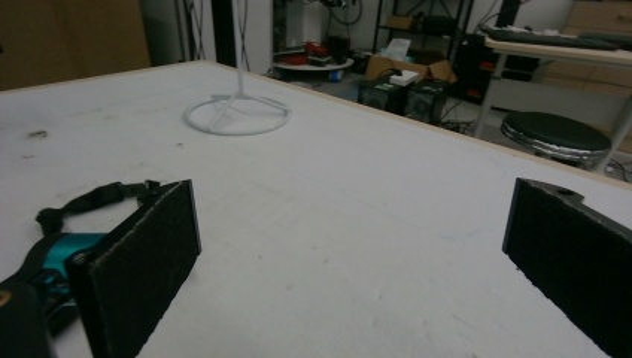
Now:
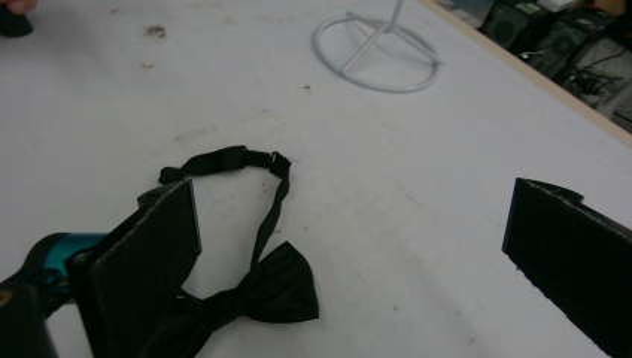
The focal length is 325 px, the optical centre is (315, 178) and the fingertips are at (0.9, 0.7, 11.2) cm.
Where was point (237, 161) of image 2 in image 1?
[114, 195]
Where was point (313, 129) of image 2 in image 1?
[186, 166]
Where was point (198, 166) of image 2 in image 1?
[78, 204]
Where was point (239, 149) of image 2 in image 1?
[115, 186]
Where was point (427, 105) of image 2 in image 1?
[281, 135]
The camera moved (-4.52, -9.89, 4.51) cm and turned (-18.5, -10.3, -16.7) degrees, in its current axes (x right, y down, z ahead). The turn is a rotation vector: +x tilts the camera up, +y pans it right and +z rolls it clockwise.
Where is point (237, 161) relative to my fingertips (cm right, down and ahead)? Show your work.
Match in image 1: (114, 195)
Lens distortion: small
Without the rotation = (114, 195) rotated by (18.5, 10.3, 16.7) degrees = (196, 42)
Parallax in y = 42 - 161 = -119 px
Pixels from centre = 42 - 178 = -136 px
Depth = (focal length * move down - pixels from centre * move ahead) / parallax = (325 * (-9.89) - (-136) * 4.51) / (-119) = (-3214.25 - (-613.36)) / (-119) = -2600.89 / (-119) = 21.9 cm
Right of the camera = (x - centre x) * depth / focal length = (237 - 315) * 21.9 / 325 = -5.3 cm
Down from the camera = (y - centre y) * depth / focal length = (161 - 178) * 21.9 / 325 = -1.1 cm
Offset = (right, down, depth) - fingertips = (-5.3, -1.1, 21.9) - (0.9, 0.7, 11.2) = (-6.2, -1.8, 10.7) cm
Would closing now pinch that exact spot? no
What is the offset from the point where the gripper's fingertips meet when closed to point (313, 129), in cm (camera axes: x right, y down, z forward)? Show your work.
Match in image 1: (186, 166)
Lens distortion: small
Without the rotation = (186, 166) rotated by (18.5, 10.3, 16.7) degrees = (266, 30)
Parallax in y = 30 - 129 = -99 px
Pixels from centre = 30 - 178 = -148 px
Depth = (focal length * move down - pixels from centre * move ahead) / parallax = (325 * (-9.89) - (-148) * 4.51) / (-99) = (-3214.25 - (-667.48)) / (-99) = -2546.77 / (-99) = 25.7 cm
Right of the camera = (x - centre x) * depth / focal length = (313 - 315) * 25.7 / 325 = -0.2 cm
Down from the camera = (y - centre y) * depth / focal length = (129 - 178) * 25.7 / 325 = -3.9 cm
Offset = (right, down, depth) - fingertips = (-0.2, -3.9, 25.7) - (0.9, 0.7, 11.2) = (-1.1, -4.6, 14.5) cm
Would closing now pinch that exact spot? no
